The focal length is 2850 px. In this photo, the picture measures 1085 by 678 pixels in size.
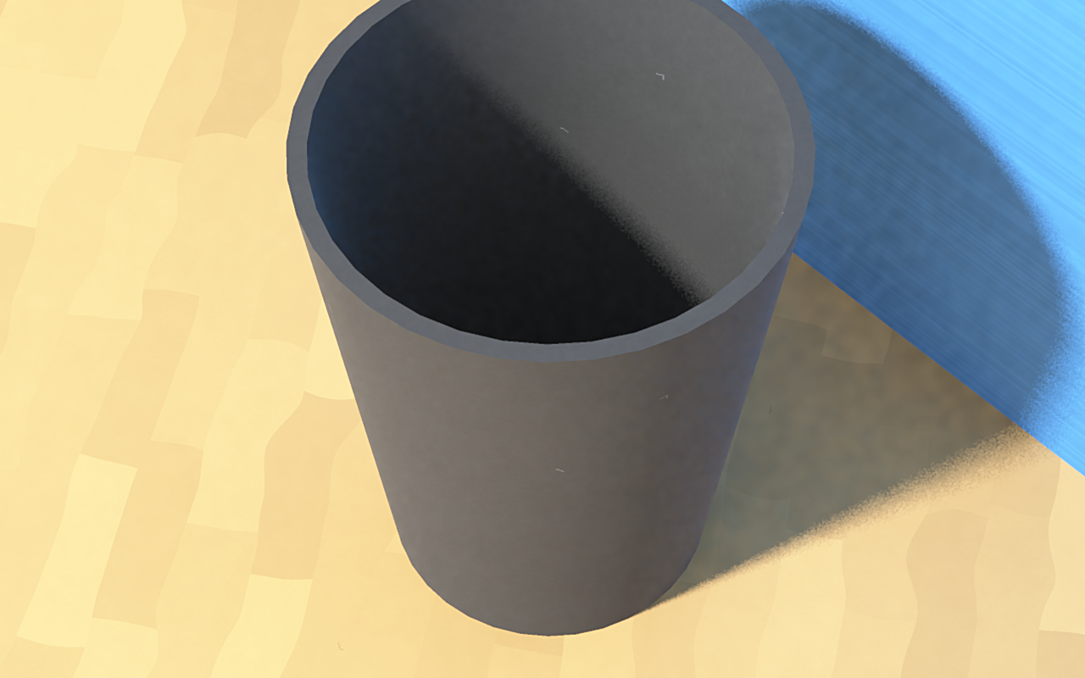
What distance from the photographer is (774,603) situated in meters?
0.478

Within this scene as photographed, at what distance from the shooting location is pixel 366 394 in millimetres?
429

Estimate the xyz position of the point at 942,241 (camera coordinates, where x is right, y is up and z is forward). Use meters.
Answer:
(0.068, 0.017, 0.482)

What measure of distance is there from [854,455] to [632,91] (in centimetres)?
8.6

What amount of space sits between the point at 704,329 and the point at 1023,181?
8.3 cm

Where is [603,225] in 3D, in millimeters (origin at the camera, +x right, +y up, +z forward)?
(10, 19, 472)

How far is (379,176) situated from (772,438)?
3.71 inches

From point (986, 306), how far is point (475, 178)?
9.1 cm

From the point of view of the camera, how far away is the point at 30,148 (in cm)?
53.6

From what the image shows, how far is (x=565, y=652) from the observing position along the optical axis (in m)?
0.473

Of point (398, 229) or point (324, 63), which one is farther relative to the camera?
point (398, 229)

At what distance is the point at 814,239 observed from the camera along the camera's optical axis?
1.683ft

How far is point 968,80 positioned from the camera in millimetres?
449

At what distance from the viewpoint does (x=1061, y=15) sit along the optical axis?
42.2cm

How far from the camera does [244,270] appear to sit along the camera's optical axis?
51.9 cm

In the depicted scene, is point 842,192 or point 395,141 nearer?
point 395,141

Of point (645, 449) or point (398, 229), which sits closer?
point (645, 449)
